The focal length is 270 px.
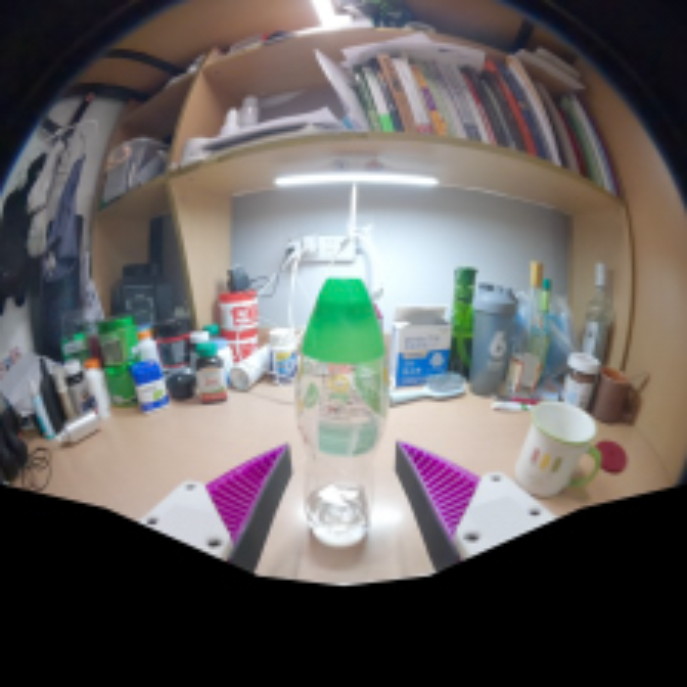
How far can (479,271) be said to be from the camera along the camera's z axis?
0.69 m

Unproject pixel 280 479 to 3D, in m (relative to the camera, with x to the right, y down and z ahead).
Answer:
(-0.034, 0.074, 0.127)

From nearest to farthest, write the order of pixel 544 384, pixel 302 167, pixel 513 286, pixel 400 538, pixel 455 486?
pixel 455 486 → pixel 400 538 → pixel 302 167 → pixel 544 384 → pixel 513 286

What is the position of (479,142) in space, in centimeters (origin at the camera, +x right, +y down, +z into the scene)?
(21.6, -31.6, 28.9)

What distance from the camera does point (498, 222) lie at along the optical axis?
2.096 ft

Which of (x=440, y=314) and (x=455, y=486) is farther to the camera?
(x=440, y=314)

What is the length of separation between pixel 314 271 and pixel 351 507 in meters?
0.68

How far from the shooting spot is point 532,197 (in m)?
0.47

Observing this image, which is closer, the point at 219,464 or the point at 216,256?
the point at 219,464

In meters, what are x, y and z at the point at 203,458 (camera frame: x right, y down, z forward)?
(-0.189, 0.157, 0.302)

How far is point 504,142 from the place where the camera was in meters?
0.31

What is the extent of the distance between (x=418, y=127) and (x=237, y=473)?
0.50 meters

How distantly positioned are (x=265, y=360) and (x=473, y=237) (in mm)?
651

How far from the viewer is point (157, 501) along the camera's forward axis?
0.21 m

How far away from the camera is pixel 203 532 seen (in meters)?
0.06

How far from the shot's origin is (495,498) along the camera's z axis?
0.248 ft

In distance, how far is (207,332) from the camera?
1.787 ft

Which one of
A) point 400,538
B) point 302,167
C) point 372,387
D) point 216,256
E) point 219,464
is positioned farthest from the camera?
point 216,256

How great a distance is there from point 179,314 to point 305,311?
36.5cm

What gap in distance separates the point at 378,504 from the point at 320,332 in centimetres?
20.8

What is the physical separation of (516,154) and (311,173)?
16.21 inches

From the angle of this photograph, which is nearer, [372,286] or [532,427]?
[532,427]

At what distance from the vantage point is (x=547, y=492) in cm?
20.3
